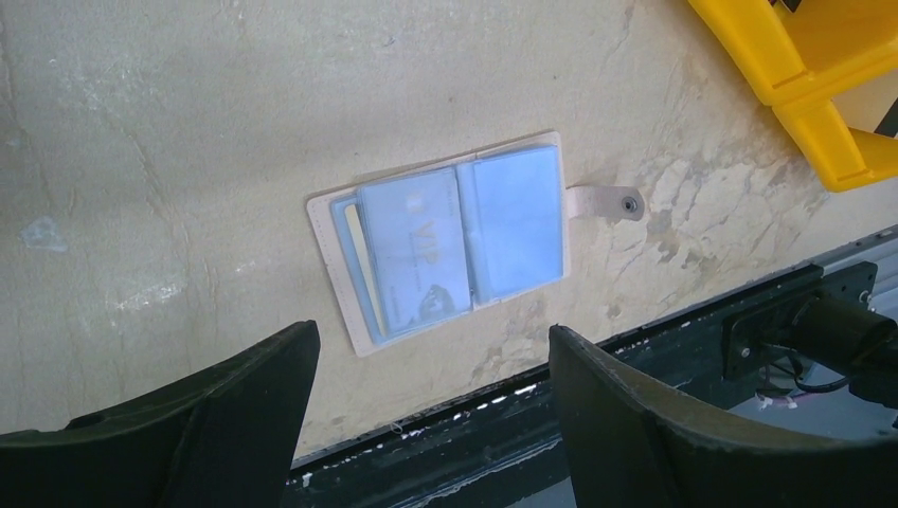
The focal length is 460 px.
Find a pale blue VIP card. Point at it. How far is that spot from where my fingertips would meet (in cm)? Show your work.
Where the fingertips would meet: at (431, 332), depth: about 14.8 cm
Pale blue VIP card: at (410, 205), depth: about 25.8 cm
Ahead = object depth - fingertip depth = 25.8 - 14.8 = 11.0 cm
Right of the fingertips: about -1.8 cm
Down from the fingertips: about -5.4 cm
Total distance = sqrt(ahead^2 + right^2 + down^2) = sqrt(11.0^2 + (-1.8)^2 + (-5.4)^2) = 12.4 cm
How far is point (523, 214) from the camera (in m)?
0.287
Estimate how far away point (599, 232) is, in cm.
32.8
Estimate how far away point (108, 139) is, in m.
0.204
